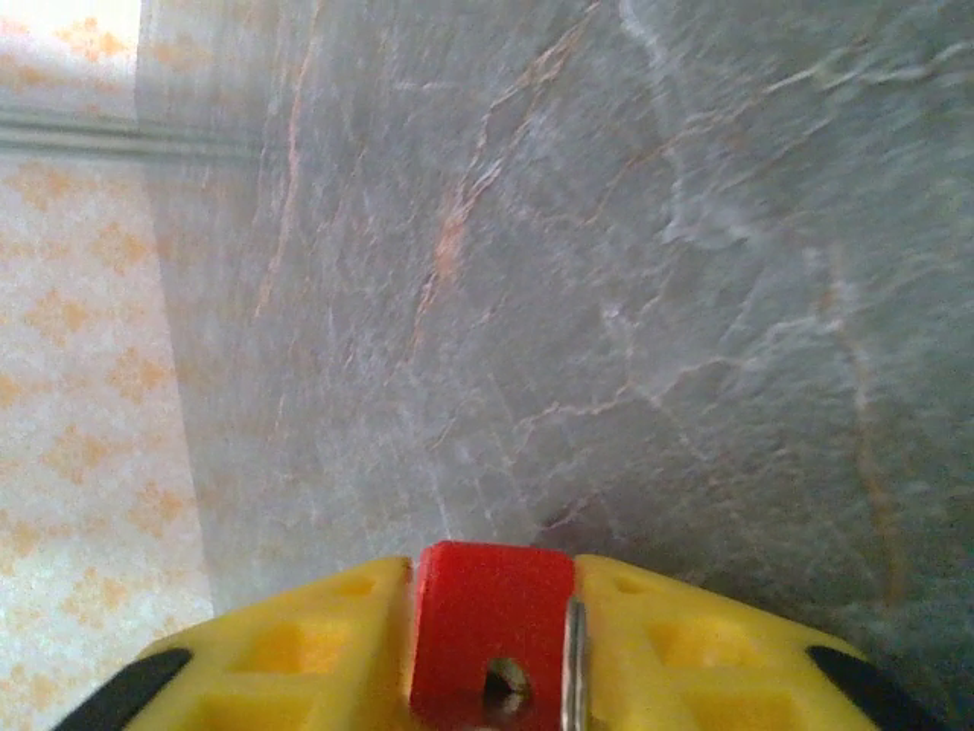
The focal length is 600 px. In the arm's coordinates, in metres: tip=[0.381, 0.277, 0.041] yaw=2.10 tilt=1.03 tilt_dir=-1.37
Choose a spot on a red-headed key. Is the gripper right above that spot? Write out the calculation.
Red-headed key: at (490, 609)
Going straight down, the gripper lands at: (595, 550)
Error right in the image ≈ 0.011 m, after correcting for the viewing angle (in raw pixels, the point is left of the landing spot)
Error up in the image ≈ 0.004 m
Image right, in the arm's axes = (cos(yaw), sin(yaw)) = (cos(2.10), sin(2.10)) = (-0.505, 0.863)
Image up, in the arm's axes = (-sin(yaw), cos(yaw)) = (-0.863, -0.505)
Move = error right * image right + error up * image up = 0.011 * (-0.505, 0.863) + 0.004 * (-0.863, -0.505) = (-0.009, 0.007) m
Target = tip + move = (0.381, 0.277) + (-0.009, 0.007) = (0.372, 0.284) m
Length of the move = sqrt((-0.009)^2 + 0.007^2) = 0.011 m
Lined up (within 0.02 m)? 0.011 < 0.02, so yes
